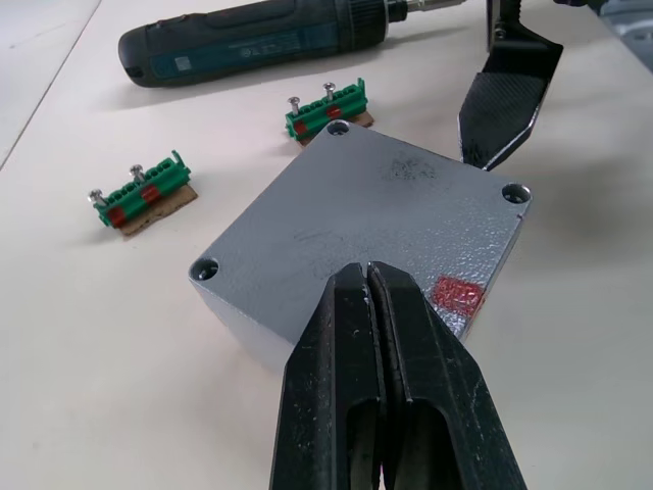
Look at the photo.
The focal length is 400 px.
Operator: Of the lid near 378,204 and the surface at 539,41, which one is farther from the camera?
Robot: the surface at 539,41
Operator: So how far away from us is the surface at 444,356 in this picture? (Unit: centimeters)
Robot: approximately 6.5 centimeters
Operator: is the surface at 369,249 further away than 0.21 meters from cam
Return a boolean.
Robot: false
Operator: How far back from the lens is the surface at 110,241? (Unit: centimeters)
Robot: approximately 20.0 centimeters
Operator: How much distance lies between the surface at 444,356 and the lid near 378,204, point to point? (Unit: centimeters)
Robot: approximately 6.6 centimeters
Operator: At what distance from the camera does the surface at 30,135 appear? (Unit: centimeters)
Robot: approximately 26.1 centimeters
